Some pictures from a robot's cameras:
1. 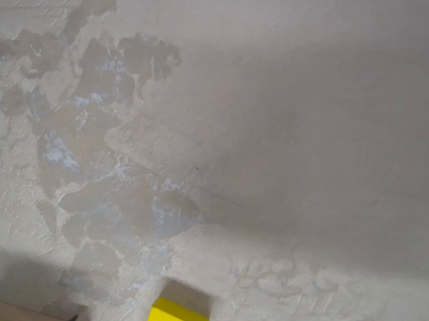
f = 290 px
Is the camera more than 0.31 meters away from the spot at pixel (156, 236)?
No
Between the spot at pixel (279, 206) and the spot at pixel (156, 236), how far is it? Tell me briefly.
Looks like 0.069 meters.
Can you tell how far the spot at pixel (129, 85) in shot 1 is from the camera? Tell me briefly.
Close to 0.169 meters.
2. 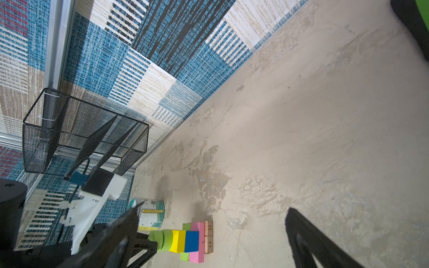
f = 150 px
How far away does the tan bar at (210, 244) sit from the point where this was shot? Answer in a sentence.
The depth is 0.286 meters.
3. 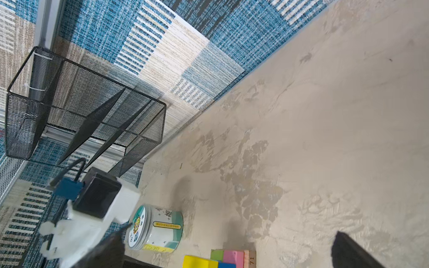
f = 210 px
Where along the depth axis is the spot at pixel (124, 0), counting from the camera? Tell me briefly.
Depth: 0.419 meters.
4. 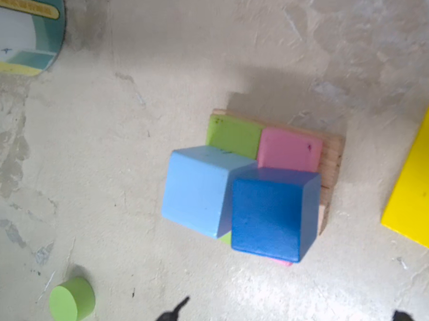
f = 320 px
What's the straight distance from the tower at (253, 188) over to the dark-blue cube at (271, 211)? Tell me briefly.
approx 0.011 meters
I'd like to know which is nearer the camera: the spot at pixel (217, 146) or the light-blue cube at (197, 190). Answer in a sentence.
The light-blue cube at (197, 190) is closest.
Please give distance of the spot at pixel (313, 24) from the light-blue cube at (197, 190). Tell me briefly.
Straight line: 0.103 meters.
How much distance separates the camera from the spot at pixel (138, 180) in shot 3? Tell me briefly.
0.925 meters, roughly.
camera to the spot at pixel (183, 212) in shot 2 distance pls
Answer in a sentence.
That's 0.392 meters.
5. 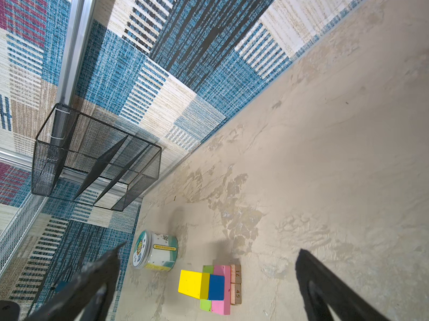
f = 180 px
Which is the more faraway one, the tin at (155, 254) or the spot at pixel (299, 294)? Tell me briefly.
the tin at (155, 254)
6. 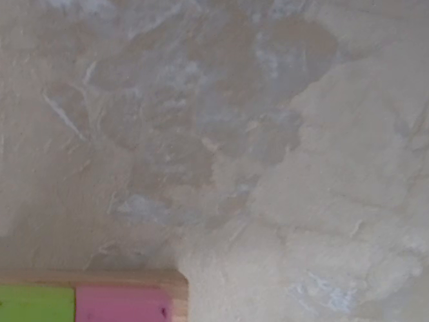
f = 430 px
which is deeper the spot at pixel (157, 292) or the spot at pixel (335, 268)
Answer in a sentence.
My answer is the spot at pixel (335, 268).
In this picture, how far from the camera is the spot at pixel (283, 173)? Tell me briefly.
Somewhere near 0.169 meters.
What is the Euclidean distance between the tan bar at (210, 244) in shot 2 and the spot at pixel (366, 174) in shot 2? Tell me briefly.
Just about 0.263 meters.
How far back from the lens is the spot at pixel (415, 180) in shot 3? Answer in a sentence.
It's roughly 0.187 meters from the lens.
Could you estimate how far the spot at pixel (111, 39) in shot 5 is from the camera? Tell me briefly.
Roughly 0.387 meters from the viewpoint.
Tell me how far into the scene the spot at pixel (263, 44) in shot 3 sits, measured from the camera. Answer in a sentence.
The spot at pixel (263, 44) in shot 3 sits about 0.463 meters away.
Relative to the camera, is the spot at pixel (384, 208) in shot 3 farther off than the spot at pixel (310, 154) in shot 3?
No
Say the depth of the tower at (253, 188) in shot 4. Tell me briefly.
Estimated at 0.129 meters.
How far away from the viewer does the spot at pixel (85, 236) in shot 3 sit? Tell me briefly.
Depth: 0.193 meters.
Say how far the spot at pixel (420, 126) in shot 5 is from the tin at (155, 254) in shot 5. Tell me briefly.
0.493 meters
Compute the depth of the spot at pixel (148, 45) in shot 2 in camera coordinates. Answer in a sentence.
It's 0.407 meters away.
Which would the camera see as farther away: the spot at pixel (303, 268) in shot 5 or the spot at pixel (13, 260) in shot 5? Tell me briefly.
The spot at pixel (13, 260) in shot 5, by depth.
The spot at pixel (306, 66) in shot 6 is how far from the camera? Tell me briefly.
0.172 meters, roughly.
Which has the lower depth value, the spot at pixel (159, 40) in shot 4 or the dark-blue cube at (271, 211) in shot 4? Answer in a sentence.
The closer one is the dark-blue cube at (271, 211) in shot 4.
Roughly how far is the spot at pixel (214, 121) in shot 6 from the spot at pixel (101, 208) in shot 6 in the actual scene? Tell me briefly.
About 0.047 meters.
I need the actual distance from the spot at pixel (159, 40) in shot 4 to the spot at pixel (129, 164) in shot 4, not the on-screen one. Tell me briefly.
Looks like 0.082 meters.
